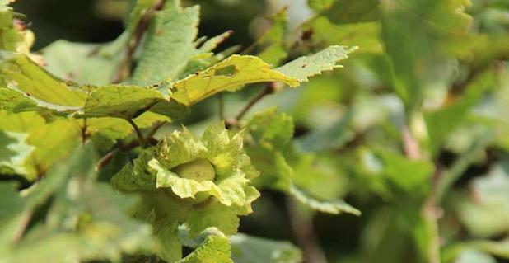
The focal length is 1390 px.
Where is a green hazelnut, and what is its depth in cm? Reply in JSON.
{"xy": [196, 170], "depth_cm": 44.4}
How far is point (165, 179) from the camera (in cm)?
43.3
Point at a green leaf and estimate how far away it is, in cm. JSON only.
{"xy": [226, 78], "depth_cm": 45.5}
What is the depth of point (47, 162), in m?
0.494
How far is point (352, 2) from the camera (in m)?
0.534
